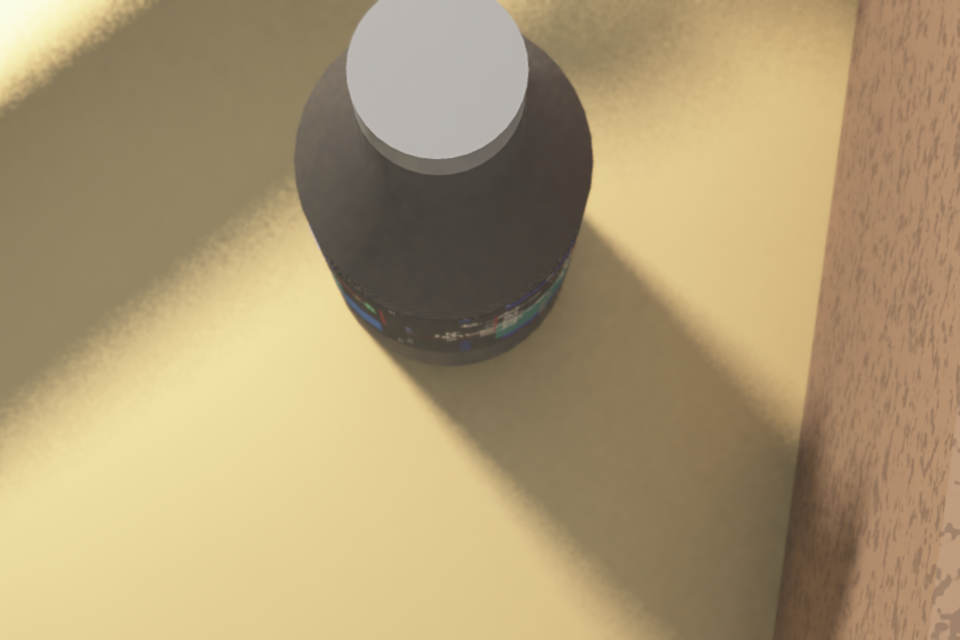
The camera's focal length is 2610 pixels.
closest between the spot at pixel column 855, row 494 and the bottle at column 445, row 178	bottle at column 445, row 178
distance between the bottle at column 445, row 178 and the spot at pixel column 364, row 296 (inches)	4
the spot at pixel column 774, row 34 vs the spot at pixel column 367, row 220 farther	spot at pixel column 774, row 34
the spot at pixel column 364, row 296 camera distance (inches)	21
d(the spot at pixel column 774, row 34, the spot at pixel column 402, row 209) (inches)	8
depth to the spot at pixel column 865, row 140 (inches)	24
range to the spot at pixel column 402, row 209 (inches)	19
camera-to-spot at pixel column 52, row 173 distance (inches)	26
